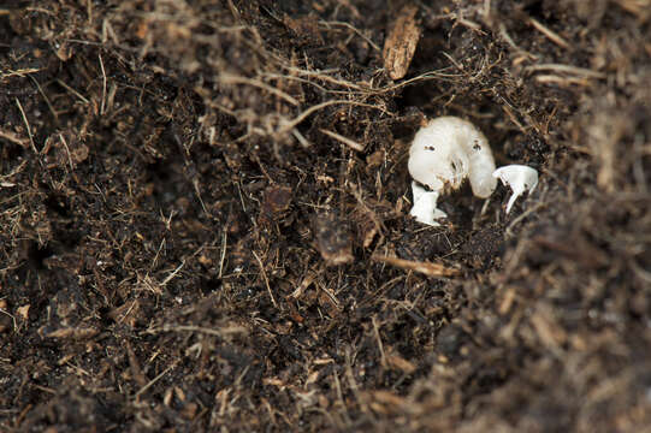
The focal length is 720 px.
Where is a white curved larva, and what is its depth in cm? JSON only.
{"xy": [448, 164], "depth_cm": 7.1}
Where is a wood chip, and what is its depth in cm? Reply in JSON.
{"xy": [401, 42], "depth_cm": 7.2}
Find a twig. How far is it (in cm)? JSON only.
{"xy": [418, 266], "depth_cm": 6.7}
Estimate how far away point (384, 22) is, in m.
0.071
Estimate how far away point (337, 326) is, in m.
0.068
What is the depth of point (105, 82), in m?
0.071
